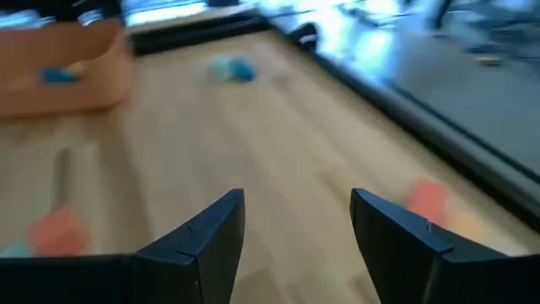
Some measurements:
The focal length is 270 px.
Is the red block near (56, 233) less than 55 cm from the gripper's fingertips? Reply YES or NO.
YES

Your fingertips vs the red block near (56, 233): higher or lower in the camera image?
higher

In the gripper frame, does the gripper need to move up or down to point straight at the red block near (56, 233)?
down

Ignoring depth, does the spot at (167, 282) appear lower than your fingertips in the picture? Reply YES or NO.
YES

